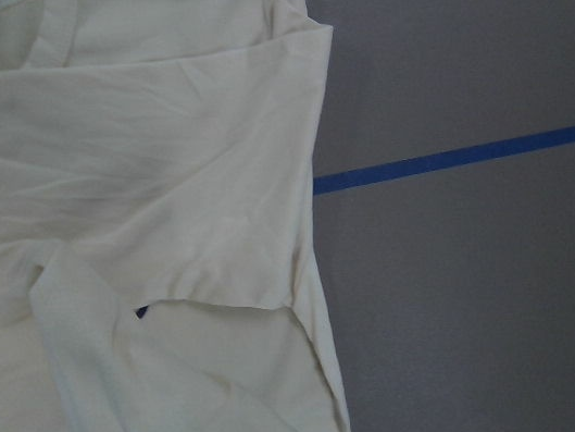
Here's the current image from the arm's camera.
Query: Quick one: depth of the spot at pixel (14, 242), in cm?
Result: Somewhere near 27.9 cm.
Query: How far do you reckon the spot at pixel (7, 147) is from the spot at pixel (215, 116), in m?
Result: I get 0.113 m.
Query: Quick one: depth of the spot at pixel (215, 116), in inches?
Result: Depth: 11.5 in.
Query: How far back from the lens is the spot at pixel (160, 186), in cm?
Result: Somewhere near 29.0 cm.
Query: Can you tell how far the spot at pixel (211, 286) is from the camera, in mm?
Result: That's 292 mm.
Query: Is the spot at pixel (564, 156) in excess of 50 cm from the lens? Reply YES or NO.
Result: NO
